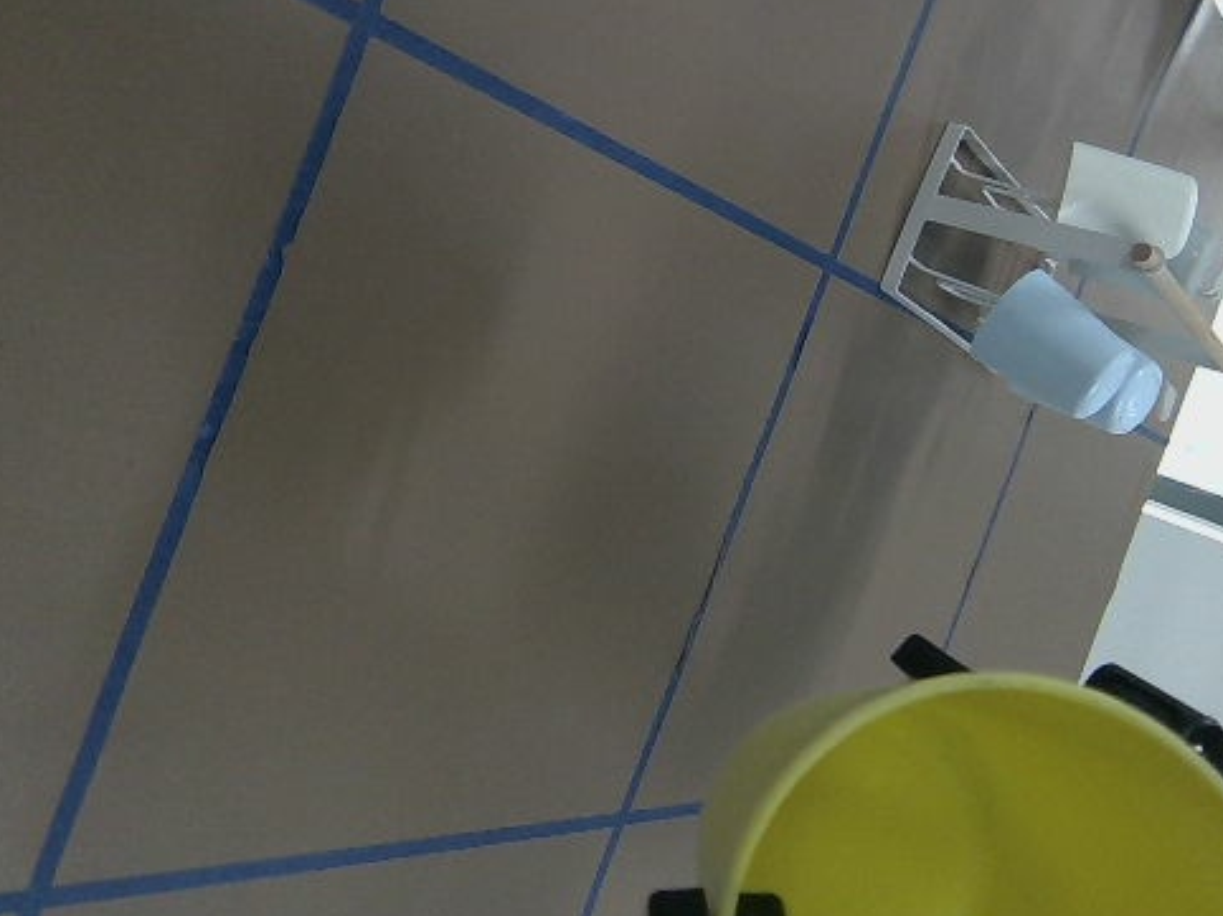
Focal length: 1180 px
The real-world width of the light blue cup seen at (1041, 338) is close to 9.7cm.
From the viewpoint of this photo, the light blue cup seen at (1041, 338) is 77.1cm away.
